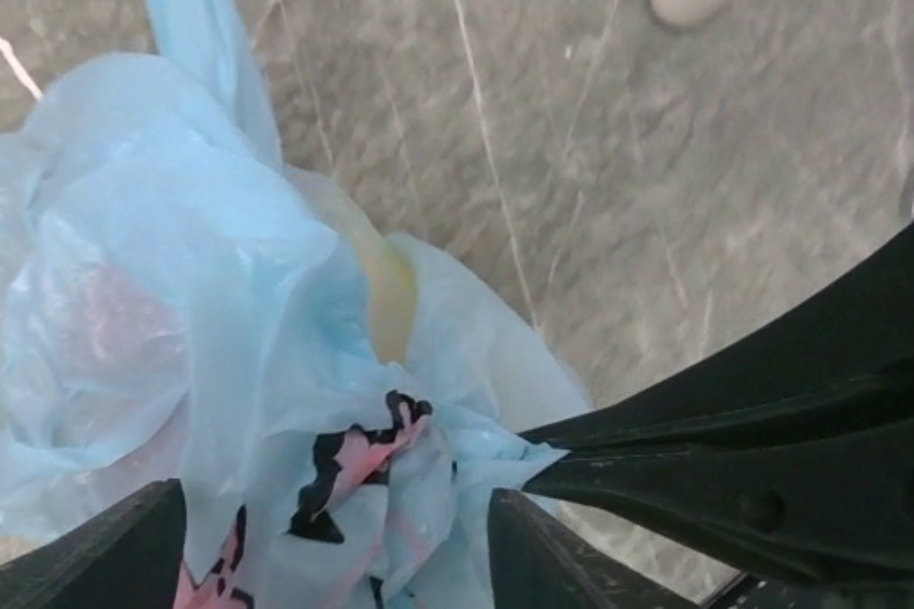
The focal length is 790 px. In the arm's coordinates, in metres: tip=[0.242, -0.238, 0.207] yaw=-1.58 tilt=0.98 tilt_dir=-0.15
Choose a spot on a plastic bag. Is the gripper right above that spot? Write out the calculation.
Plastic bag: at (156, 316)
Going straight down, the gripper lands at: (328, 501)
Offset right in the image ≈ -0.035 m
Offset up in the image ≈ 0.038 m
Image right, in the arm's axes = (cos(yaw), sin(yaw)) = (cos(-1.58), sin(-1.58)) = (-0.009, -1.000)
Image up, in the arm's axes = (-sin(yaw), cos(yaw)) = (1.000, -0.009)
Move = offset right · image right + offset up · image up = -0.035 · (-0.009, -1.000) + 0.038 · (1.000, -0.009) = (0.038, 0.035) m
Target = tip + move = (0.242, -0.238) + (0.038, 0.035) = (0.280, -0.203) m
Length of the move = √(0.038² + 0.035²) = 0.052 m
Lined up (within 0.02 m)? 0.052 ≥ 0.02, so no
